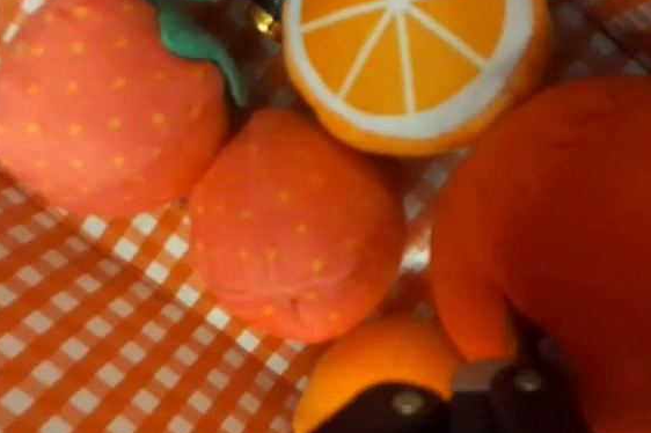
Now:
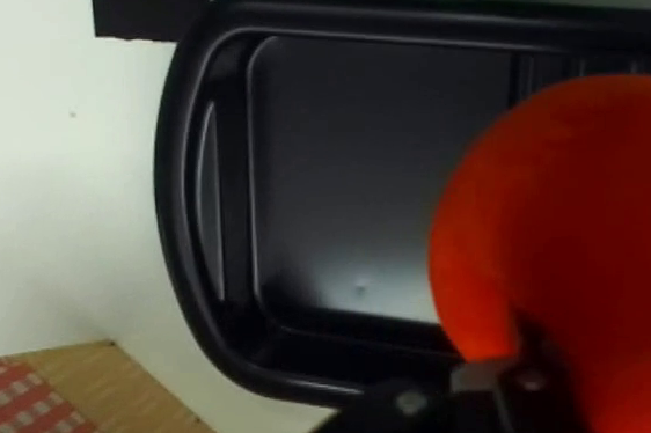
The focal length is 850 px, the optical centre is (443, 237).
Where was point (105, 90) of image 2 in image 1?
out of view
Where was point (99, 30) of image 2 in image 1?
out of view
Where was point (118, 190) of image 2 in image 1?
out of view
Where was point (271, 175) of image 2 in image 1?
out of view
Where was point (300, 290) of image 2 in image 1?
out of view
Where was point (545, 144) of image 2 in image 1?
moved
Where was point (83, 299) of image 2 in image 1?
out of view
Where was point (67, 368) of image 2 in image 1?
out of view
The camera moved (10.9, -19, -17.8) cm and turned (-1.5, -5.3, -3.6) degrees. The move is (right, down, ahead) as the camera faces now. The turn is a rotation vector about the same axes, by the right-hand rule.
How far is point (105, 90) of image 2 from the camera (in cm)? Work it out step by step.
Match in image 1: out of view, so can't triangulate
Depth by eye ≈ 33.7 cm
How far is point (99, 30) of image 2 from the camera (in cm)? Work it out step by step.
Match in image 1: out of view, so can't triangulate
Depth by eye ≈ 32.9 cm
